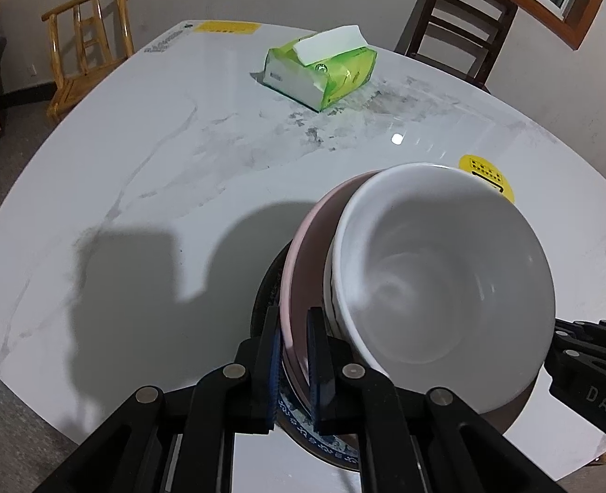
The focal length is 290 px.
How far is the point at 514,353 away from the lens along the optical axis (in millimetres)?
109

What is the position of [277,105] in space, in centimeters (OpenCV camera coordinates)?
(-3.1, -17.4, 32.2)

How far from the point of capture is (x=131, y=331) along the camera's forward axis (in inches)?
7.25

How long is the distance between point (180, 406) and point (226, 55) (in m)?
0.480

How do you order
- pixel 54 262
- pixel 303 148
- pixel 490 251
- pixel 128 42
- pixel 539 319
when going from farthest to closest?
pixel 128 42 → pixel 303 148 → pixel 54 262 → pixel 490 251 → pixel 539 319

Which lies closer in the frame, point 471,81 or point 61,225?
point 61,225

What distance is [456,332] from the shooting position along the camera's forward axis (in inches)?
5.64

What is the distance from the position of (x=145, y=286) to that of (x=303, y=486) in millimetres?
195

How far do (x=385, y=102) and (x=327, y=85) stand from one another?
11.6 centimetres

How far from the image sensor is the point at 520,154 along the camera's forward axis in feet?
1.234

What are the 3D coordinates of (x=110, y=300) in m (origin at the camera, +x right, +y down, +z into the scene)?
(-0.156, 0.045, 0.191)

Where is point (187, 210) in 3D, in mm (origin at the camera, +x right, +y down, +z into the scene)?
(-103, -32, 238)

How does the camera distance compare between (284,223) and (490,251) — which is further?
(284,223)

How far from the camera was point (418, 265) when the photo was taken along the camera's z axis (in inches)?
6.16

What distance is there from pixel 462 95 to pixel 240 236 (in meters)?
0.495

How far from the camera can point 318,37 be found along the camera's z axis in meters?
0.276

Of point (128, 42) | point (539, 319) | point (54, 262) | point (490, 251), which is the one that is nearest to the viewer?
point (539, 319)

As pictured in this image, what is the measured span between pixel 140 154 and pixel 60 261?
141 mm

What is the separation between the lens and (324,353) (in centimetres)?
8.5

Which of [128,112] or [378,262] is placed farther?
[128,112]

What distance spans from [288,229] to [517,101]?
1352mm

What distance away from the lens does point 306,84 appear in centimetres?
30.1

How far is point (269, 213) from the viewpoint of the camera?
0.247 metres
